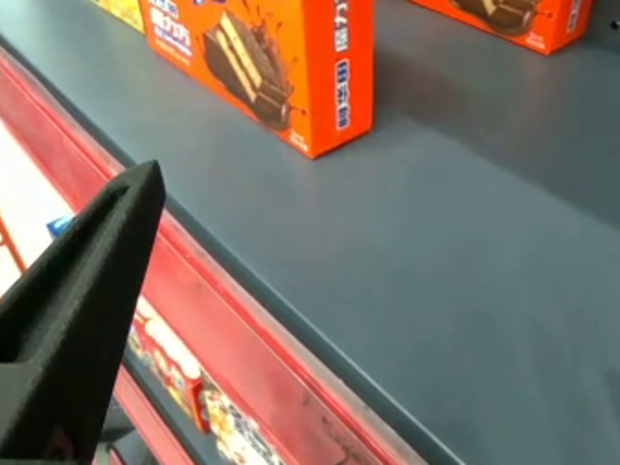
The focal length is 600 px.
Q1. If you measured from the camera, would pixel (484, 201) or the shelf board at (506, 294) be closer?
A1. shelf board at (506, 294)

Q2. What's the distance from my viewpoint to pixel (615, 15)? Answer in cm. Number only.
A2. 40.0

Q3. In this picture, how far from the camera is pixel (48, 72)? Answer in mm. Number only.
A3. 420

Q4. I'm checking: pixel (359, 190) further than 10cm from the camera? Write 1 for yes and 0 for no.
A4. 1

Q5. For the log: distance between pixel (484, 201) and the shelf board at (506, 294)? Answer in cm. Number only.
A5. 5.7

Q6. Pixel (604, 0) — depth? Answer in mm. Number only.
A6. 403

